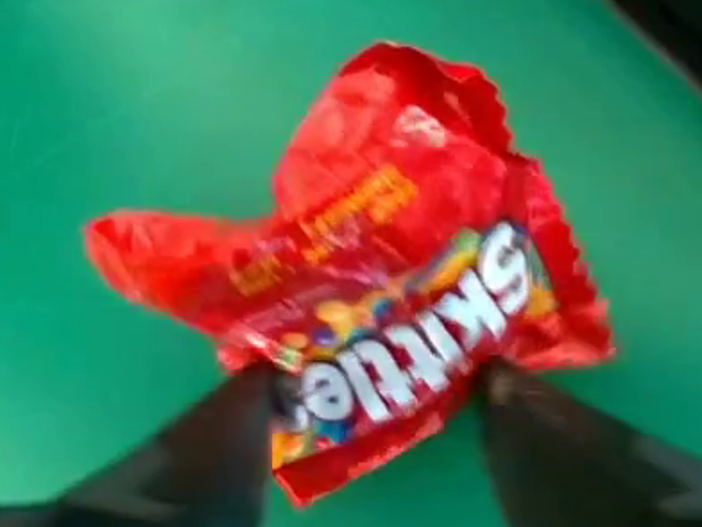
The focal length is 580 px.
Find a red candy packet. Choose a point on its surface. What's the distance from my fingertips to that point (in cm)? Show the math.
Where the fingertips would meet: at (370, 397), depth ≈ 10.9 cm
Red candy packet: at (405, 273), depth ≈ 9.2 cm
Ahead = object depth - fingertip depth = 9.2 - 10.9 = -1.7 cm
Right of the fingertips ≈ 0.4 cm
Down from the fingertips ≈ -2.2 cm
Straight-line distance = sqrt(ahead^2 + right^2 + down^2) = sqrt((-1.7)^2 + 0.4^2 + (-2.2)^2) = 2.8 cm
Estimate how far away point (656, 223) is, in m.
0.104
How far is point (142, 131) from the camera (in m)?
0.124
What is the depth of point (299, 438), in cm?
9.9
